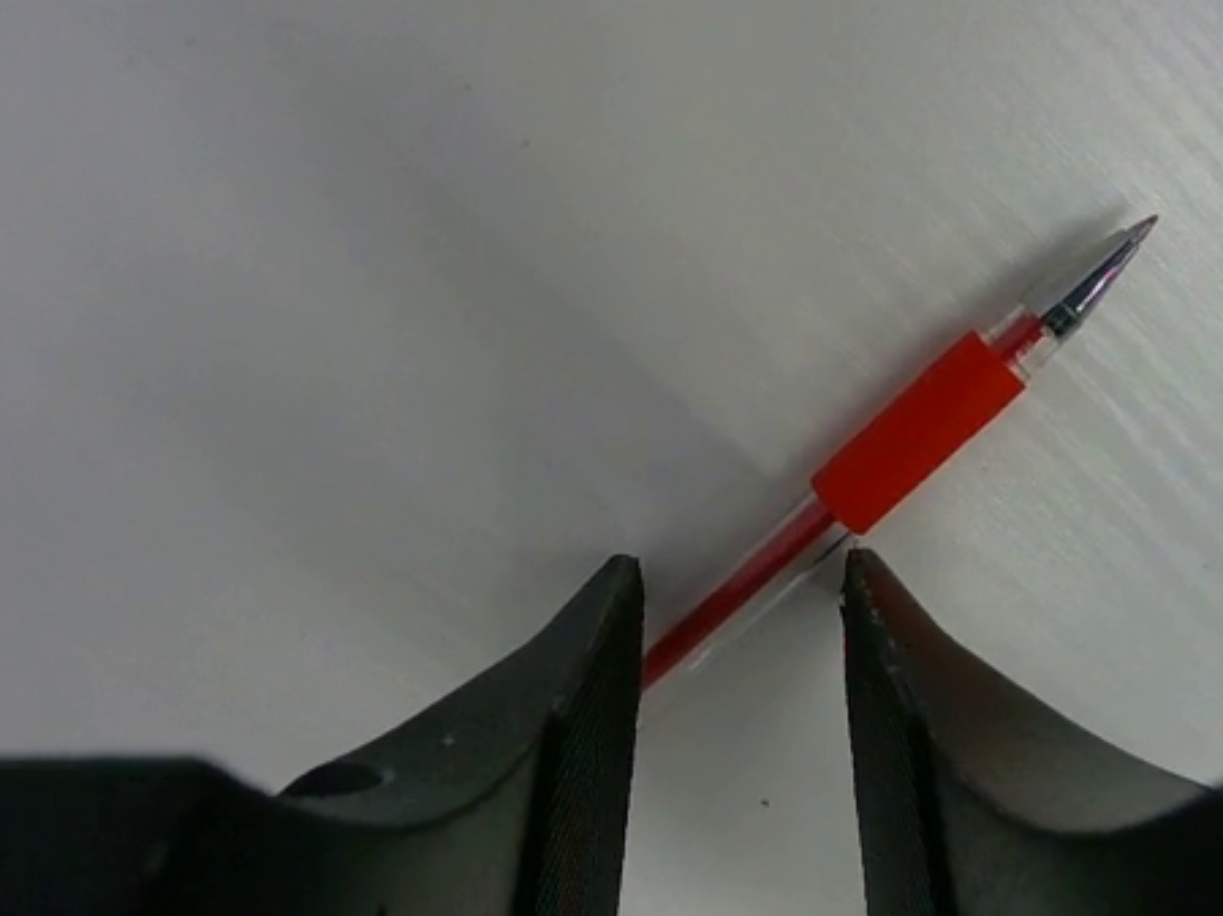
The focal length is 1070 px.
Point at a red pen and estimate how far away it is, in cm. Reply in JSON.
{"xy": [960, 395], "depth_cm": 13.7}
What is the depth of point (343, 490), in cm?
14.8
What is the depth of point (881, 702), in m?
0.099
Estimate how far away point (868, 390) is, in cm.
14.3
